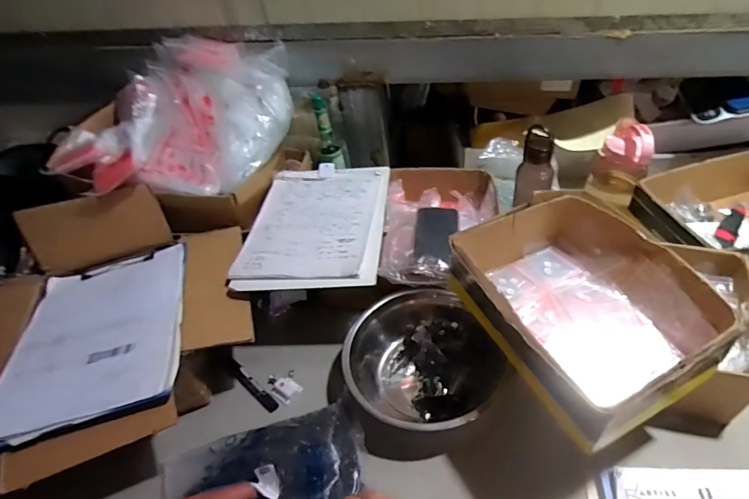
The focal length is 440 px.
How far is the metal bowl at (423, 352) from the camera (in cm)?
66.4
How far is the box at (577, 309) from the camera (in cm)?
56.9
